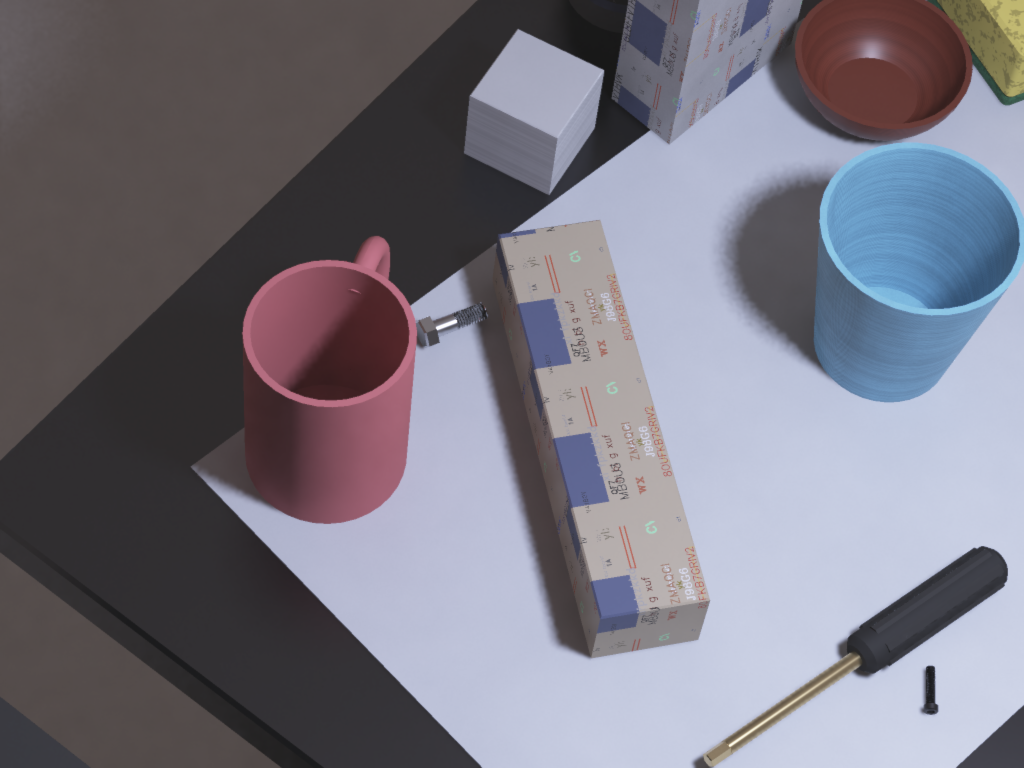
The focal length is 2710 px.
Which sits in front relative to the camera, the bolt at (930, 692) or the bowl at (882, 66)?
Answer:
the bolt
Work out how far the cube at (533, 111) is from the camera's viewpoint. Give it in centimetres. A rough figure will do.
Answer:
121cm
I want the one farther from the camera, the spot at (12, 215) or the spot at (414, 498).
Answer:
the spot at (12, 215)
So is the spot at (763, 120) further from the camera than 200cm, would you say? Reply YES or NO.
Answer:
NO
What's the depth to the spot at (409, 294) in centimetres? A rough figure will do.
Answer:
121cm
